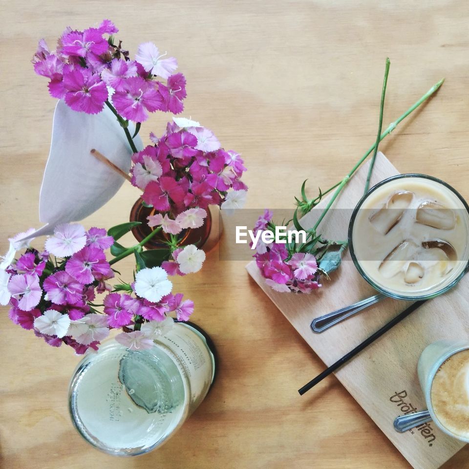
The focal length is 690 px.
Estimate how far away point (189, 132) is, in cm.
39.4
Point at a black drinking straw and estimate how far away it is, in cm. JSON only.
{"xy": [399, 319], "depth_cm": 51.7}
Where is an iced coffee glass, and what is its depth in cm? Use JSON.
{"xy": [411, 236], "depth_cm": 49.4}
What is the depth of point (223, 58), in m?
0.54
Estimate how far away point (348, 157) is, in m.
0.54
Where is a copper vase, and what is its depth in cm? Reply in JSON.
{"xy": [185, 236], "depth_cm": 47.1}
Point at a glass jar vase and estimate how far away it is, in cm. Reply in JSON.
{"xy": [141, 390], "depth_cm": 46.1}
